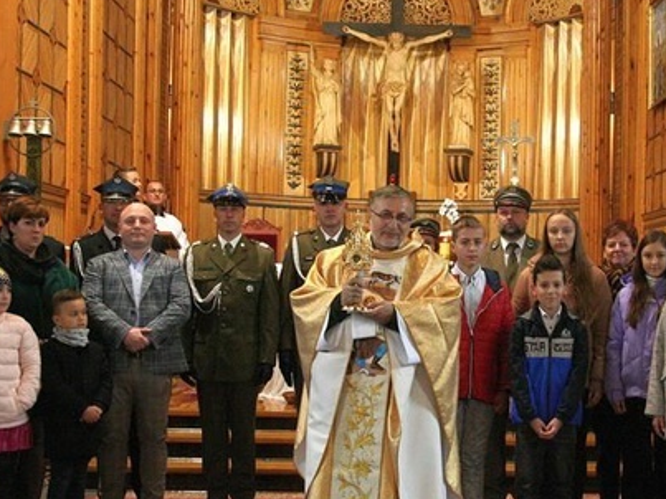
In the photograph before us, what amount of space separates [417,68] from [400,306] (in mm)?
11018

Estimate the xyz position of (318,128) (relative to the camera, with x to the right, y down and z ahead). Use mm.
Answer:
(-193, -1634, 15365)

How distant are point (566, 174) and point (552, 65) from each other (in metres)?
1.52

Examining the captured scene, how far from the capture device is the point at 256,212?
15066mm

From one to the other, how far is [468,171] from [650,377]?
32.1 feet

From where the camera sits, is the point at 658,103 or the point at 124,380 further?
the point at 658,103

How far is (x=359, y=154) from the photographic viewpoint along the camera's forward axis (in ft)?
51.0

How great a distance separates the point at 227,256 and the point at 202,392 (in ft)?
2.60

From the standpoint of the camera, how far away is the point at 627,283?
5980 millimetres

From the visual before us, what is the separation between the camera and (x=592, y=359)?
5765 millimetres

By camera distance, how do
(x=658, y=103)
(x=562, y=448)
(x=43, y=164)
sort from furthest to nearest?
(x=658, y=103)
(x=43, y=164)
(x=562, y=448)

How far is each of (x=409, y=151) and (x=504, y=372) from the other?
390 inches

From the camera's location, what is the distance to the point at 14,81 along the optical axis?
8.87 meters

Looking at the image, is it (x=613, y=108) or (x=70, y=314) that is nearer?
(x=70, y=314)

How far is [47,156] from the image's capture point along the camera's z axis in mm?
9593

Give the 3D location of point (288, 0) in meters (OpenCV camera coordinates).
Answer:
(-0.60, -3.40, 15.68)

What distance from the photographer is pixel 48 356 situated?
18.8 feet

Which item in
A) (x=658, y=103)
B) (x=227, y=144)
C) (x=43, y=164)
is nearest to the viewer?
(x=43, y=164)

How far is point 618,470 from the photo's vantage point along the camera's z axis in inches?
237

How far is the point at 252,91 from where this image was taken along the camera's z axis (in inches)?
603

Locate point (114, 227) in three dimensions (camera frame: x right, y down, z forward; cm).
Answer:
(-133, -14, 710)

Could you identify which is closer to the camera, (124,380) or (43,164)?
(124,380)

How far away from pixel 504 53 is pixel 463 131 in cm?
125
